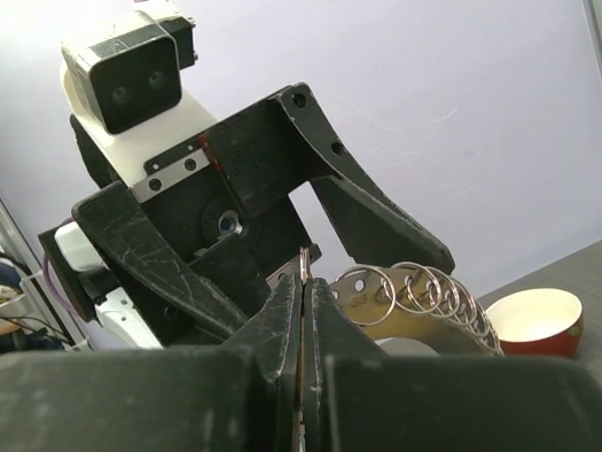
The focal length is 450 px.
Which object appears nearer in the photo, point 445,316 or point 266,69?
point 445,316

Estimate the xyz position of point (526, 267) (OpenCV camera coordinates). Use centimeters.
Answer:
(41.6, 7.7, 81.0)

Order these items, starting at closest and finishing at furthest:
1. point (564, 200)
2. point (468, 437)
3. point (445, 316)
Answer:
1. point (468, 437)
2. point (445, 316)
3. point (564, 200)

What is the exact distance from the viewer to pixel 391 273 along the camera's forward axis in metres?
0.17

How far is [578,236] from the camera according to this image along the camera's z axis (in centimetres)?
81.3

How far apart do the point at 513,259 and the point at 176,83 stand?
29.50 inches

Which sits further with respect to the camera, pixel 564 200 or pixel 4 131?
pixel 564 200

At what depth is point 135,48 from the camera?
190 millimetres

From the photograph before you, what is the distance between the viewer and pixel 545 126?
770 millimetres

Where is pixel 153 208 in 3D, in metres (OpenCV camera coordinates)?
(-0.070, -0.008, 0.216)

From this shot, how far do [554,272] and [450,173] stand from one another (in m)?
0.23

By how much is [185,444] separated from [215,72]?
71.6 centimetres

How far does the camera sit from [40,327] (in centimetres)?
71.8

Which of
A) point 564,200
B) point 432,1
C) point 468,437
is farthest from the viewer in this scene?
point 564,200

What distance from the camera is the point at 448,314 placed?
16.3cm

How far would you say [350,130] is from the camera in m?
0.73

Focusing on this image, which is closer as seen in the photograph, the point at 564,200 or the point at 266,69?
the point at 266,69

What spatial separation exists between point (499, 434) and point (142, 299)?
0.602 feet

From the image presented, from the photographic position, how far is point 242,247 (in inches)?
8.96

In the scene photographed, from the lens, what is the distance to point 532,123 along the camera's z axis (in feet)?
2.51

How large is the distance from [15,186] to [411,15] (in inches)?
26.12

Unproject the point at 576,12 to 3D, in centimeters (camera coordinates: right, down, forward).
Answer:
(46.1, -35.8, 73.8)

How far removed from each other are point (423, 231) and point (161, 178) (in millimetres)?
124
